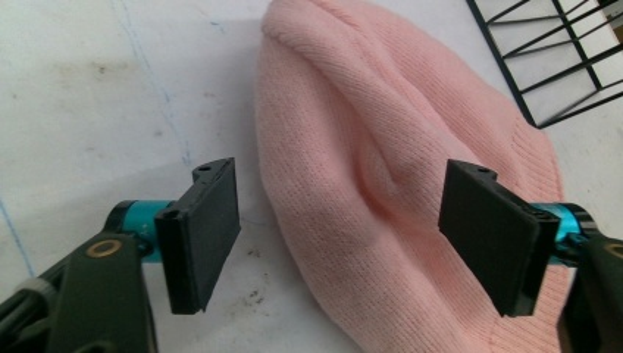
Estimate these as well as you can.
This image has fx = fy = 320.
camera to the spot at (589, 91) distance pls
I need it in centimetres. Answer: about 34.3cm
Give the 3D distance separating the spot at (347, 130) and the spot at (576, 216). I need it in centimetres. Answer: about 6.8cm
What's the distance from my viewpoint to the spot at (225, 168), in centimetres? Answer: about 8.9cm
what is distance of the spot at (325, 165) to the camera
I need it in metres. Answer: about 0.108m
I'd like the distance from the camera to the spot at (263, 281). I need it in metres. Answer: about 0.119m
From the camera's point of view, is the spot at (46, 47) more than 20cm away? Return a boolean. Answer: false
